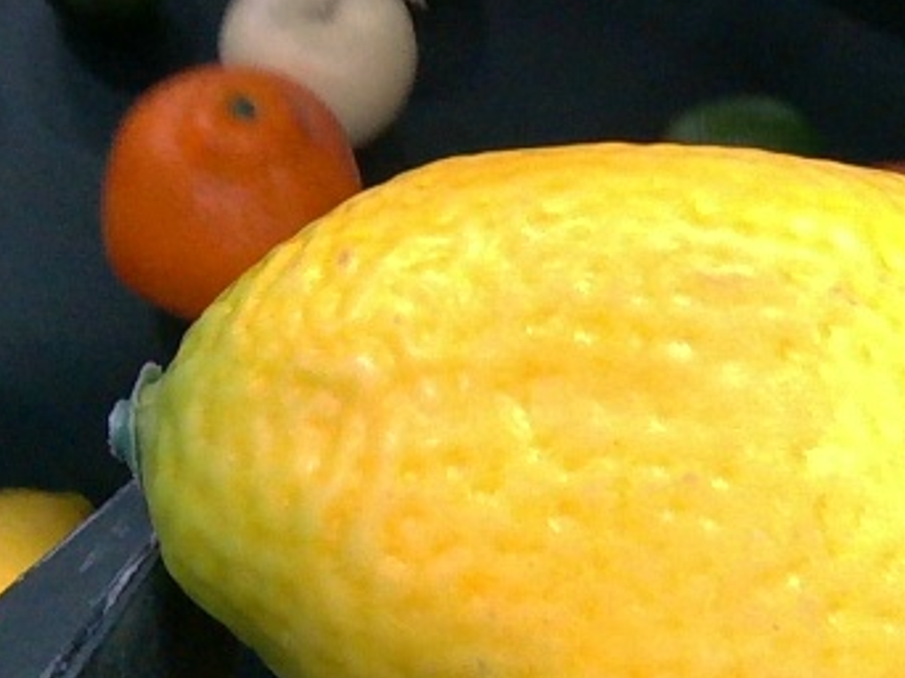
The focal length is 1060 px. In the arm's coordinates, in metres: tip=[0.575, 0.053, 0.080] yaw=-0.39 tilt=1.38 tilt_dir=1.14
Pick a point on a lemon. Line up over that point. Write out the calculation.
Lemon: at (644, 483)
Where the gripper would land: (646, 440)
Gap right in the picture: about -0.010 m
Gap up in the picture: about -0.023 m
Picture right, in the arm's axes = (cos(yaw), sin(yaw)) = (cos(-0.39), sin(-0.39)) = (0.925, -0.380)
Picture up, in the arm's axes = (-sin(yaw), cos(yaw)) = (0.380, 0.925)
Move = gap right * picture right + gap up * picture up = -0.010 * (0.925, -0.380) + (-0.023) * (0.380, 0.925) = (-0.018, -0.017) m
New position = tip + move = (0.575, 0.053) + (-0.018, -0.017) = (0.557, 0.036) m
Distance to move = sqrt((-0.018)^2 + (-0.017)^2) = 0.025 m
Lined up before moving (within 0.02 m)? 0.025 >= 0.02, so no
